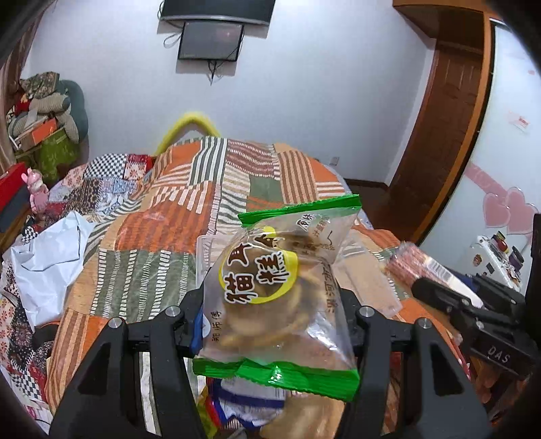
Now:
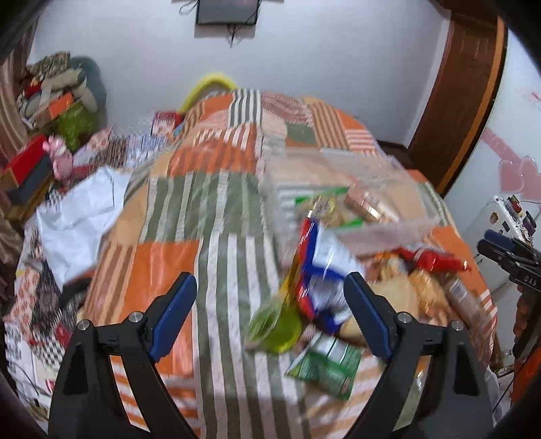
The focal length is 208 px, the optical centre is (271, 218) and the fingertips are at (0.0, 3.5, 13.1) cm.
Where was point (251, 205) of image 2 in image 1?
[189, 291]
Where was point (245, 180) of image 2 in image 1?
[185, 264]
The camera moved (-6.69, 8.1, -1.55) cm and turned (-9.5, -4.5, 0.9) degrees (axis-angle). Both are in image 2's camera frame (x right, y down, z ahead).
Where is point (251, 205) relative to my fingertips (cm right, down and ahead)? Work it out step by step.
In image 1: (189, 291)
Lens distortion: too large to triangulate
Estimated depth ≈ 31.6 cm
Right of the camera = (x - centre x) × depth / focal length = (251 - 271) × 31.6 / 208 = -3.0 cm
Down from the camera = (y - centre y) × depth / focal length = (205 - 218) × 31.6 / 208 = -2.0 cm
From the fingertips = (right, down, depth) - fingertips = (-3.0, -2.0, 31.6) - (0.0, 3.5, 13.1) = (-3.0, -5.5, 18.5) cm
Between the fingers? no
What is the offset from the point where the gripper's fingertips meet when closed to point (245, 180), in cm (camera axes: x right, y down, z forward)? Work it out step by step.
In image 1: (185, 264)
Lens distortion: small
With the camera's turn undone = (185, 264) rotated by (9.5, 4.5, -0.9) degrees = (206, 229)
Parallax in y = 229 - 180 = 49 px
Pixels from centre = 229 - 218 = 11 px
Depth = (focal length × move down - pixels from centre × move ahead) / parallax = (208 × 8.1 - 11 × (-1.55)) / 49 = (1684.8 - (-17.05)) / 49 = 1701.85 / 49 = 34.7 cm
Right of the camera = (x - centre x) × depth / focal length = (245 - 271) × 34.7 / 208 = -4.3 cm
Down from the camera = (y - centre y) × depth / focal length = (180 - 218) × 34.7 / 208 = -6.3 cm
From the fingertips = (right, down, depth) - fingertips = (-4.3, -6.3, 34.7) - (0.0, 3.5, 13.1) = (-4.3, -9.8, 21.6) cm
Between the fingers? no
